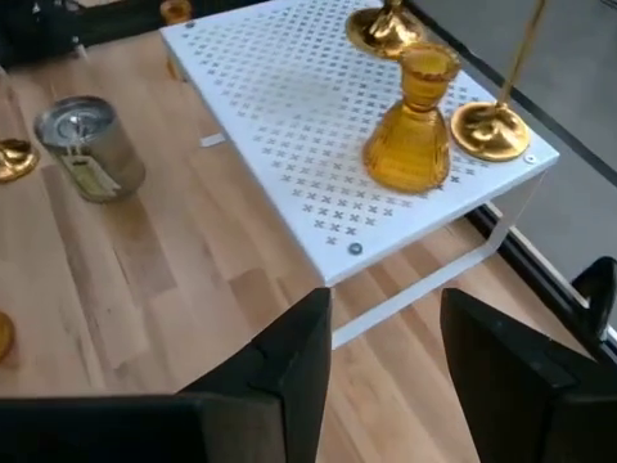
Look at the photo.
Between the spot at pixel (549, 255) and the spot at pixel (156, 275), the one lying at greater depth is the spot at pixel (549, 255).
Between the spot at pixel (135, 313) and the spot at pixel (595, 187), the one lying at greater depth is the spot at pixel (595, 187).
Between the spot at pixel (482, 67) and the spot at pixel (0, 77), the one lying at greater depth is the spot at pixel (482, 67).
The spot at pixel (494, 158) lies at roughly 323 millimeters from the camera.
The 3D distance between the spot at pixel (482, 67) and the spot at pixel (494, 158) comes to 1968 millimeters.
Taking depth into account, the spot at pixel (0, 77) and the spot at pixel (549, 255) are 1514 millimeters apart.
